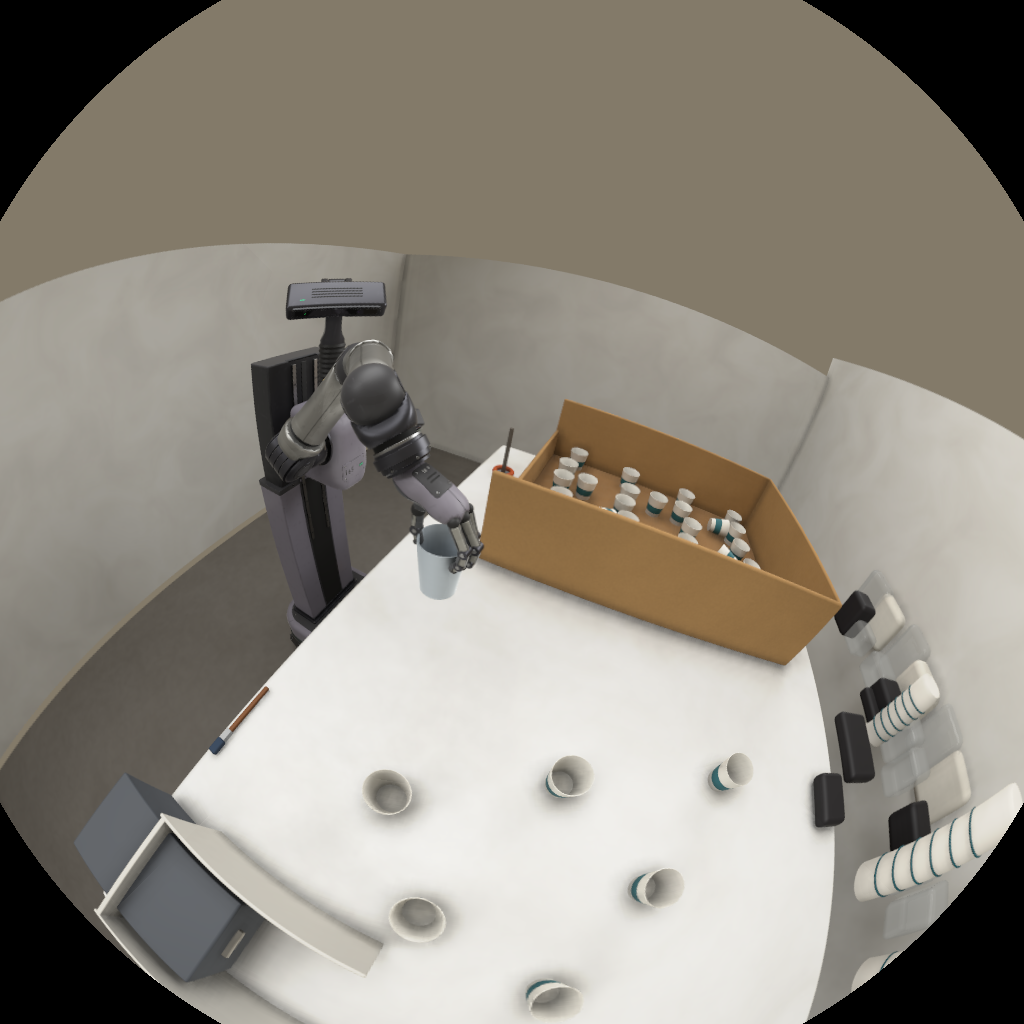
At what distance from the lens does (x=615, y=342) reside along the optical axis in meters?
2.088

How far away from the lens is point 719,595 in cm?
71.1

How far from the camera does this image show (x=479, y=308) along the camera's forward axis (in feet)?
7.418

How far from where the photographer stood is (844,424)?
1.399 m

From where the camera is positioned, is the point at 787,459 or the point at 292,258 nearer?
the point at 292,258

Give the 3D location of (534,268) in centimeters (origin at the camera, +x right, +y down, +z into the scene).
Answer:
(15.1, -163.7, 199.6)

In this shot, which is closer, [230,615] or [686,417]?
[230,615]

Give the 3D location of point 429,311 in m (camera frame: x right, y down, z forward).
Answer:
(-0.635, -1.542, 2.382)

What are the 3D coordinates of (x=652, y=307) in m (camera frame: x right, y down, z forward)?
(0.897, -1.305, 1.884)

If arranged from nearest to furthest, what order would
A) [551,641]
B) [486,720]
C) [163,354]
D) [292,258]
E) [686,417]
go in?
1. [486,720]
2. [551,641]
3. [163,354]
4. [292,258]
5. [686,417]

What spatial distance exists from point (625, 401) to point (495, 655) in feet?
6.772

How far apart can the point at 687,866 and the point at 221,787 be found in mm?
797

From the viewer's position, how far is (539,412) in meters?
2.524

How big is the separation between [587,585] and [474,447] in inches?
86.77

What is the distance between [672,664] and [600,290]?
2.176 m

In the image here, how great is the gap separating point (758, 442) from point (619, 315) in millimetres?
1294

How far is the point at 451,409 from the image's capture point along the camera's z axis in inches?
108.39

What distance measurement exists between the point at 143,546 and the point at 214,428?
73.4 cm

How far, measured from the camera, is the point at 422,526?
43.7cm

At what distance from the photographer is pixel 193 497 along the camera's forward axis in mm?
1359

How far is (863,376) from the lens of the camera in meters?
1.216

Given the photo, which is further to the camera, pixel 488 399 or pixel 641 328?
pixel 488 399

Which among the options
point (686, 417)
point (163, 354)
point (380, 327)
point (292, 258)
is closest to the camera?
point (163, 354)
